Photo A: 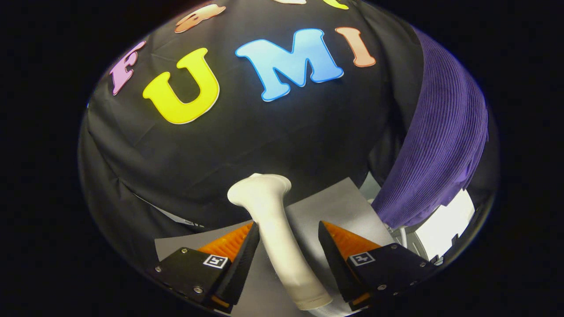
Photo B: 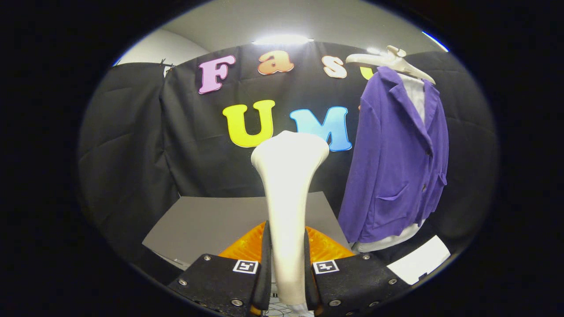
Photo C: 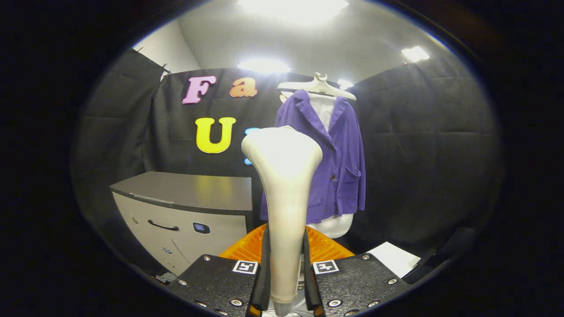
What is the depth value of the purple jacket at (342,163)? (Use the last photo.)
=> Approximately 53.3 cm
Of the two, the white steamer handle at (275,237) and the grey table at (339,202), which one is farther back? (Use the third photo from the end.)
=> The grey table
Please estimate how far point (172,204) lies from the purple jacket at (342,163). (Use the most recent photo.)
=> Approximately 57.6 cm
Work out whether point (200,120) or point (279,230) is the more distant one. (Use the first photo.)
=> Point (200,120)
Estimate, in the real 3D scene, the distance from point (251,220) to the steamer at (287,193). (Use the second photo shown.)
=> Approximately 26.0 cm
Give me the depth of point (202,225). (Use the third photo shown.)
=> Approximately 27.6 cm
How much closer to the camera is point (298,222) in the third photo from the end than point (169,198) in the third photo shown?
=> 9.5 cm
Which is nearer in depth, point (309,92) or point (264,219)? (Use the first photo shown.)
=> Point (264,219)
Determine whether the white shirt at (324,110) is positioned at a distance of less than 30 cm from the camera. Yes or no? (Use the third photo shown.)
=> No
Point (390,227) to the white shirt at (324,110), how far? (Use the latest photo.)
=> Approximately 90.0 cm
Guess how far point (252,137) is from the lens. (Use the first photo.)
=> Approximately 56.7 cm
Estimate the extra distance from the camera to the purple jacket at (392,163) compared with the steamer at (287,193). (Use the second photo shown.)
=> Approximately 16.3 cm
